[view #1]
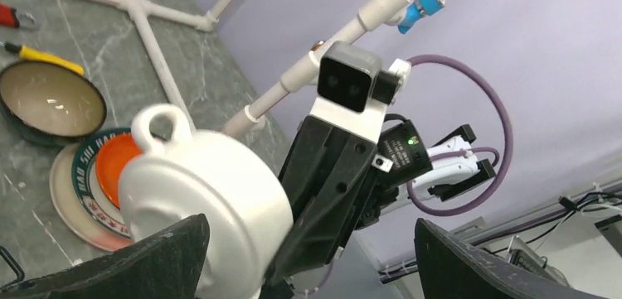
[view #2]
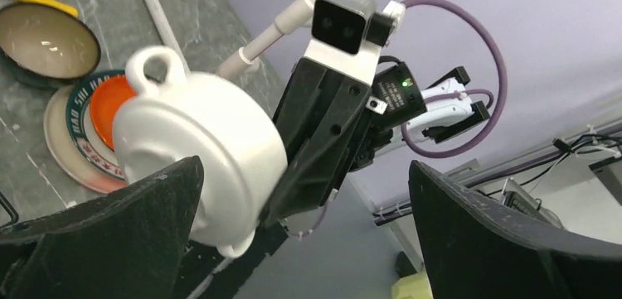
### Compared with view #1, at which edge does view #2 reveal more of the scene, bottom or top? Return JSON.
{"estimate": "bottom"}

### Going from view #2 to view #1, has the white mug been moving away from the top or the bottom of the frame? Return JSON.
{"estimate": "the top"}

